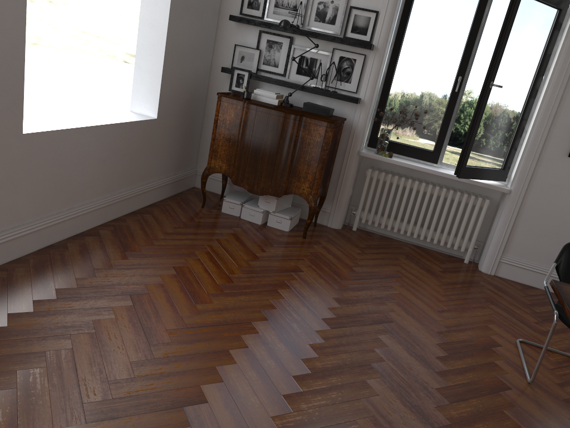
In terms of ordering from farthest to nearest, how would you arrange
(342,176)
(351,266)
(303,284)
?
(342,176) → (351,266) → (303,284)

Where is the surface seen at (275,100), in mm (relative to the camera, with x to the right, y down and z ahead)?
(-97, -1230, 4894)

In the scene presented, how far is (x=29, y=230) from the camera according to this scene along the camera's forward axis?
348cm

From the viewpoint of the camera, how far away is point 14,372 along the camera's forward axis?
2408 millimetres

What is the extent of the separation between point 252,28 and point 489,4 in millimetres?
2362

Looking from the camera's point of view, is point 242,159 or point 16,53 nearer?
point 16,53

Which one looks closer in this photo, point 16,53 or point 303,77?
point 16,53

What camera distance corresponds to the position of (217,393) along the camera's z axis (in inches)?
101

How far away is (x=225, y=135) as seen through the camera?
4.95 meters

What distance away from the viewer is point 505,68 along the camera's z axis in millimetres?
4491

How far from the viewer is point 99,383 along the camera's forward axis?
2.46m

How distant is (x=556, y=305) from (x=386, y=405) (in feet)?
5.11

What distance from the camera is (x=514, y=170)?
4881 millimetres

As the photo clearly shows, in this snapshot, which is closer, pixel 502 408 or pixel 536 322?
pixel 502 408

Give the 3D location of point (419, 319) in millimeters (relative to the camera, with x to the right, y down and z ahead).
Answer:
(1045, 736, 3836)

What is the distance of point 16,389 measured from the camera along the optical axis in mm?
2307

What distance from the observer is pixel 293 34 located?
5122mm

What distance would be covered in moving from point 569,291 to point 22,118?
3520mm

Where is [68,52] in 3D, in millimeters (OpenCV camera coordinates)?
(-10358, -8214, 23578)

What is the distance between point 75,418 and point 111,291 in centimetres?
118

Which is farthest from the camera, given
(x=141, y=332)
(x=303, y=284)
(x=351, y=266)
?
(x=351, y=266)

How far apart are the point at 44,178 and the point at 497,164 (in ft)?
13.6

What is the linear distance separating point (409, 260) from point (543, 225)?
134 cm
